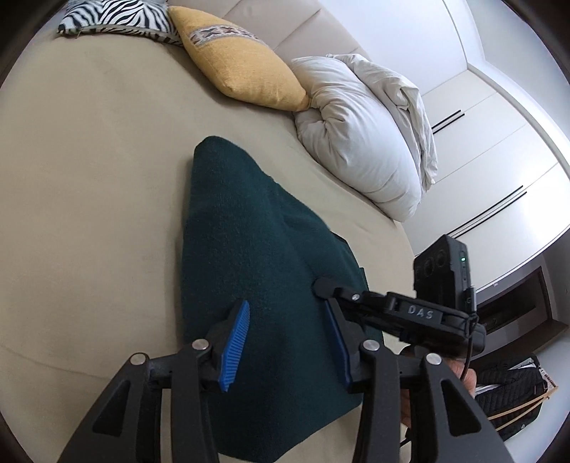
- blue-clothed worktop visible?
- no
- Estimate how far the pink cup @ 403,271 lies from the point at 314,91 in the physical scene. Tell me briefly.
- I don't see any pink cup in this image.
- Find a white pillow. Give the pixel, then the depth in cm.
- 363,142, 42.5 cm
